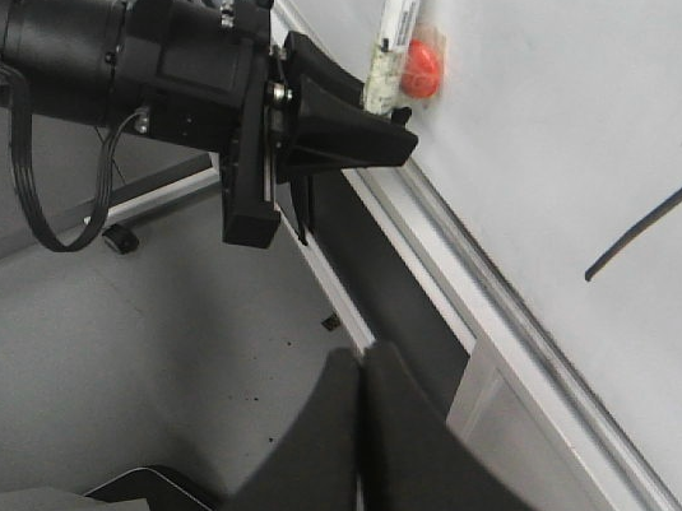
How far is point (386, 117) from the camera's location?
297mm

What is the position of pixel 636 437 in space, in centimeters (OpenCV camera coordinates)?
(12.5, 7.7, 26.6)

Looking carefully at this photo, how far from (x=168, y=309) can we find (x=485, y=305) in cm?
96.0

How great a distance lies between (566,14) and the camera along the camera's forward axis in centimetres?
19.1

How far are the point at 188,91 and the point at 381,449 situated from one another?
7.83 inches

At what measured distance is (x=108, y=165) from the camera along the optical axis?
25.7 centimetres

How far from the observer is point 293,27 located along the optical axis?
43.5 centimetres

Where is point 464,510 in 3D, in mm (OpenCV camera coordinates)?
(13, 26, 66)

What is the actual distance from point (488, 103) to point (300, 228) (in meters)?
0.52

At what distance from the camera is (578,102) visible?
0.670 ft

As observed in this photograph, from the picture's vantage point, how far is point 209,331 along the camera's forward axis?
3.928 feet

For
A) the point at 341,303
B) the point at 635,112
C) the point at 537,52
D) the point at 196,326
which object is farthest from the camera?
the point at 196,326

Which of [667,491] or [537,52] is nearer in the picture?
[537,52]

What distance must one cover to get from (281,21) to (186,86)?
9.34 inches

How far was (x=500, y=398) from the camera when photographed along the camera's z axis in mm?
400

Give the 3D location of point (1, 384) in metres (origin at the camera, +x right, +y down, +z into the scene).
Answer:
(-0.601, 0.227, 1.157)

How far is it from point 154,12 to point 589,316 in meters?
0.21

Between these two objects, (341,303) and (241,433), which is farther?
(241,433)

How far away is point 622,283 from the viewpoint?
0.743 feet

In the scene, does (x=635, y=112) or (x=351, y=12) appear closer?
(x=635, y=112)

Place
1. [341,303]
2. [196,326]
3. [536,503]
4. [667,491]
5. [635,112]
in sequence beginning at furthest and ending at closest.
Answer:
[196,326] → [341,303] → [536,503] → [667,491] → [635,112]

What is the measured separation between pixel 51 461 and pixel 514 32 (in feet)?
3.56

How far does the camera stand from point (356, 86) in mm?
298
